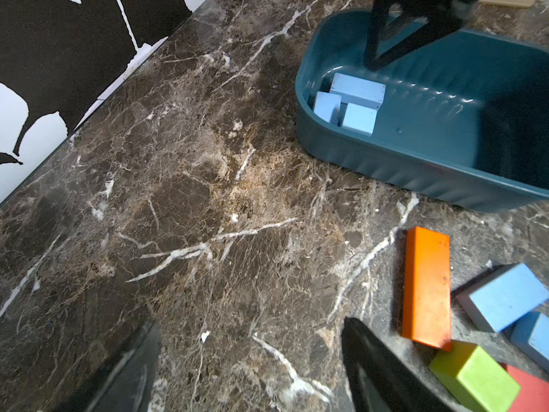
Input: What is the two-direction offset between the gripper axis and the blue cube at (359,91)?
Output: 13.1 centimeters right; 6.2 centimeters up
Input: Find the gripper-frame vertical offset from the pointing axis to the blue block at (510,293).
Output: 6.8 centimeters down
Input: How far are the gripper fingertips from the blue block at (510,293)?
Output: approximately 23.8 centimeters
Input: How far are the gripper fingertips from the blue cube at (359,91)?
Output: approximately 27.4 centimeters
